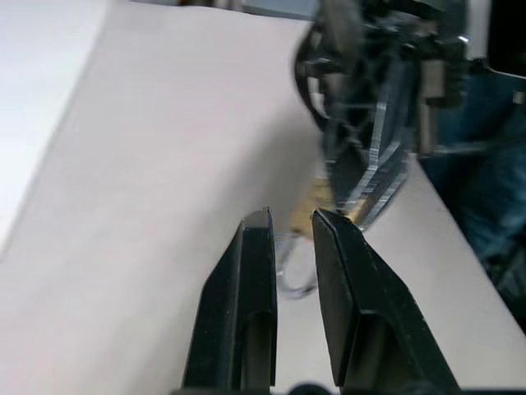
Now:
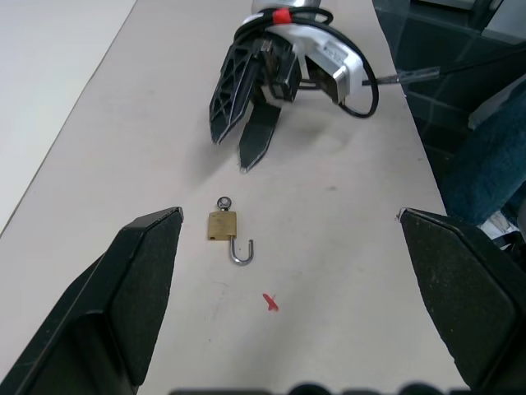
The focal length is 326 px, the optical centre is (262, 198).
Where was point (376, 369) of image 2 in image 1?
out of view
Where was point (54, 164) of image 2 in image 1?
[15, 278]
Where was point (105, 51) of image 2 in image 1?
[66, 115]
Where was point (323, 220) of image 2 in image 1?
hidden
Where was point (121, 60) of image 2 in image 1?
[87, 125]
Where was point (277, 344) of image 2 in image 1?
out of view
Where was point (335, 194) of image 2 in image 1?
hidden
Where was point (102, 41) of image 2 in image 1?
[60, 102]
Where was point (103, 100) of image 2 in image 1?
[72, 179]
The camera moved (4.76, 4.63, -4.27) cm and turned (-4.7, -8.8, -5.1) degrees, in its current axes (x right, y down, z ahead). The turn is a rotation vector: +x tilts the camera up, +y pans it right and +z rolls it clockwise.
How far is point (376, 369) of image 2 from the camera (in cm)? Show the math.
In image 1: out of view, so can't triangulate
Estimated depth: about 18.1 cm
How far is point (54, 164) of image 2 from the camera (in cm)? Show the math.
In image 1: (15, 278)
Lens distortion: too large to triangulate
Estimated depth: about 26.0 cm
